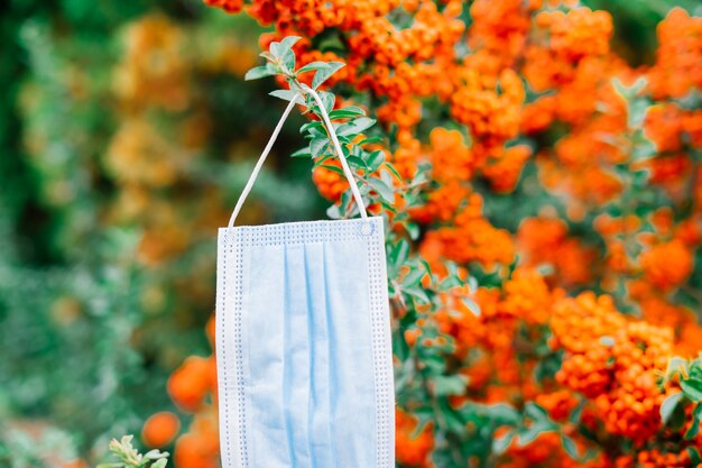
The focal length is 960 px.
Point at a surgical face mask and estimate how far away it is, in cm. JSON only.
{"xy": [303, 341], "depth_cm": 54.3}
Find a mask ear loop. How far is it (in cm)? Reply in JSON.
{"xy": [274, 140], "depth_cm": 55.4}
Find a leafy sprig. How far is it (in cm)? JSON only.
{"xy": [342, 126], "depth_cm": 56.0}
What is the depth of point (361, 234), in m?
0.538
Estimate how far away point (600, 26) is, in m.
0.683
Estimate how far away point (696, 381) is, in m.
0.552
